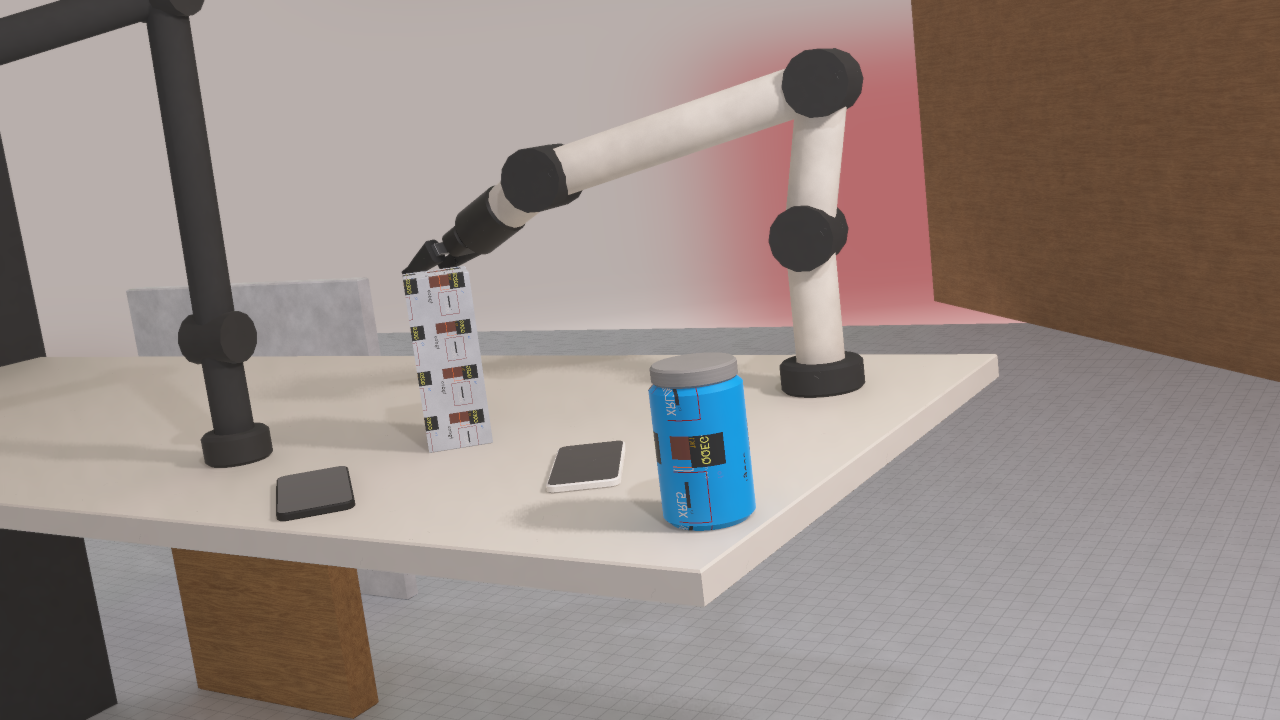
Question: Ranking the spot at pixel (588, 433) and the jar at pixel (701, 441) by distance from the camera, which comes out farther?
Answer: the spot at pixel (588, 433)

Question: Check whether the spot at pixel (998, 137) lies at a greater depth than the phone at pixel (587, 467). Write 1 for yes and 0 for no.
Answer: 1

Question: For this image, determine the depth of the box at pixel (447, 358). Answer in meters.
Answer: 1.44 meters

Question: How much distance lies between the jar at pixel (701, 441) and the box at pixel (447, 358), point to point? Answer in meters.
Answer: 0.46 meters

